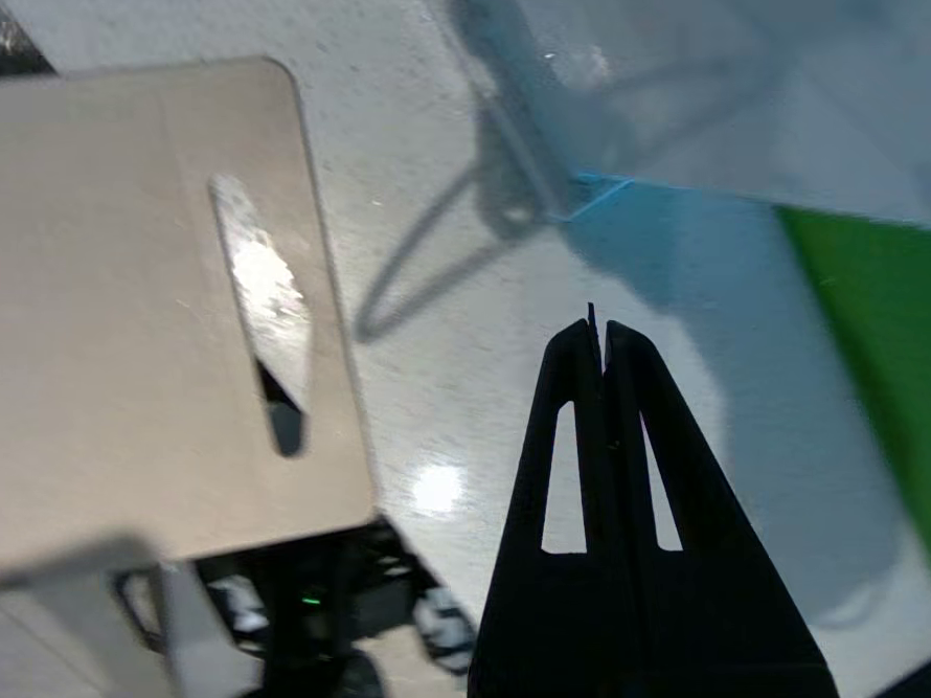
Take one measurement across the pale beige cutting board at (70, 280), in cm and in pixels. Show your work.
Physical size ≈ 23.3 cm
Edge pixels: (35, 79), (117, 544)
Apparent size = √((117 − 35)² + (544 − 79)²) = 472 px
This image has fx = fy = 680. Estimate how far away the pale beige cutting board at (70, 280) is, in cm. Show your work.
Distance from the camera = focal length × physical size / apparent size = 680 × 23.3 / 472 = 33.6 cm
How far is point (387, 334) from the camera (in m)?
0.363
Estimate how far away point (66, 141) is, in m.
0.305
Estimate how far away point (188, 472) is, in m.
0.363
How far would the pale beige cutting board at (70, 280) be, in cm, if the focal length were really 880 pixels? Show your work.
Distance from the camera = focal length × physical size / apparent size = 880 × 23.3 / 472 = 43.4 cm
